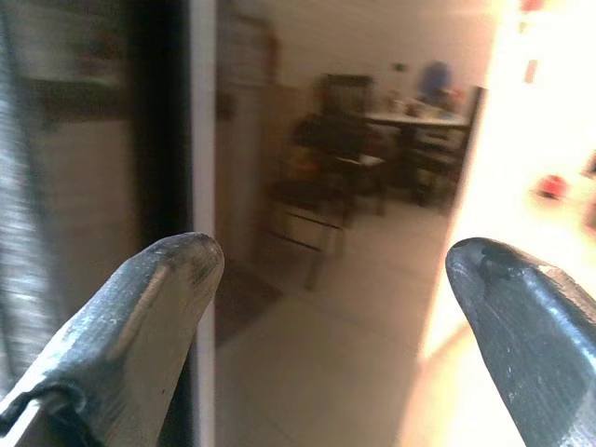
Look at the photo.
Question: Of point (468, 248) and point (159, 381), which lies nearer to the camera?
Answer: point (159, 381)

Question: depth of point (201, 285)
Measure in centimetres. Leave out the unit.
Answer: 8.9

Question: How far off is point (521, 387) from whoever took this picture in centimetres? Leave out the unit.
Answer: 6.9

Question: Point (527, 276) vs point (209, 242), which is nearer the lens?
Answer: point (527, 276)

